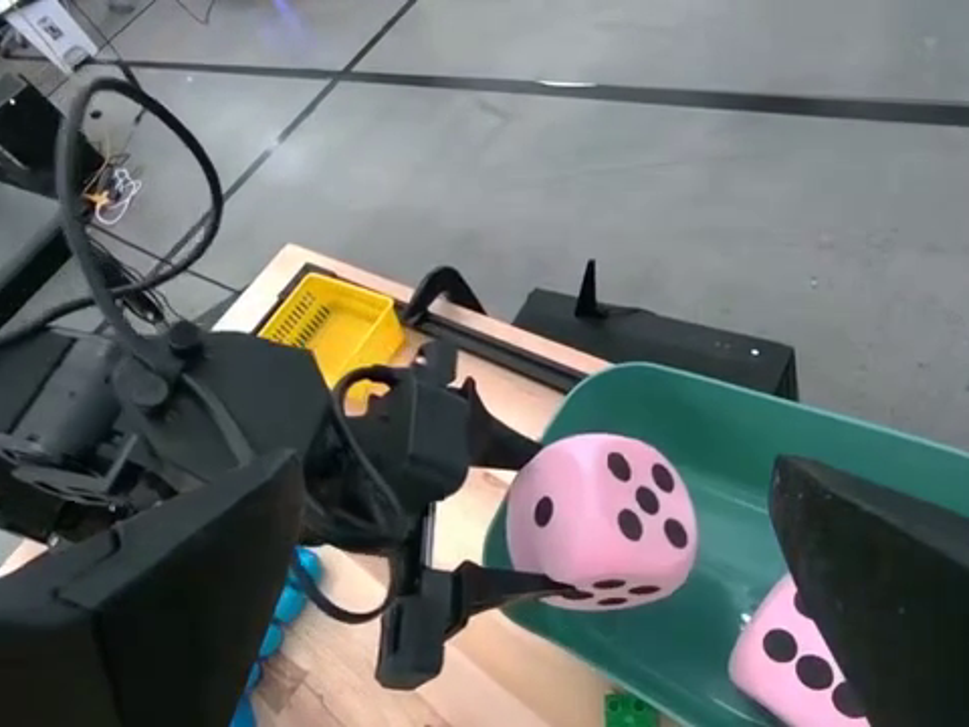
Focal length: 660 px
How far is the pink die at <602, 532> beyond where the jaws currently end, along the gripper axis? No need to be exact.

~19 centimetres

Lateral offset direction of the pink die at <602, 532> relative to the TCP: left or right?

right

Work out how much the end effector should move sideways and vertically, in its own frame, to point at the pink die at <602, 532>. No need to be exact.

5 centimetres to the right, then 14 centimetres down

